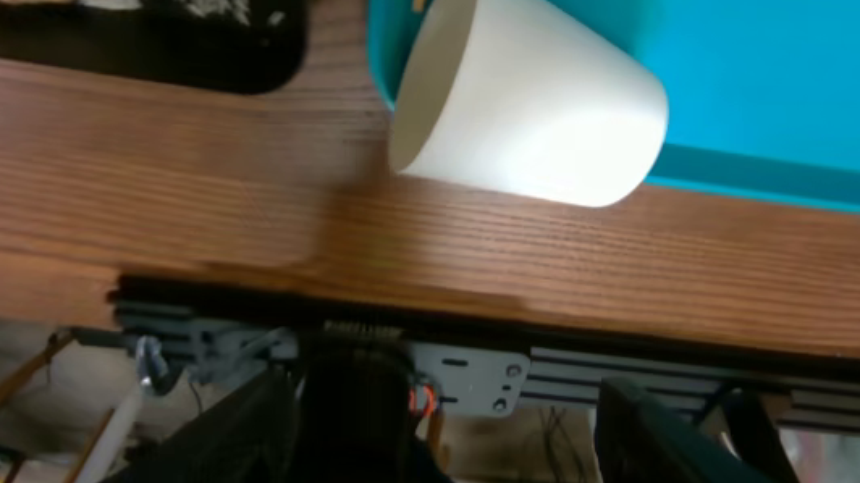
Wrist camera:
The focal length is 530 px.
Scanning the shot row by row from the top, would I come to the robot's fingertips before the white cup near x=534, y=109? no
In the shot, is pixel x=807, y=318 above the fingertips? yes
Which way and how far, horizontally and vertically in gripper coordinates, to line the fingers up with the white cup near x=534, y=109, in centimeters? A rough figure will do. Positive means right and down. (3, -3)
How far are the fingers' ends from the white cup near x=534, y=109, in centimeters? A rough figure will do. 9
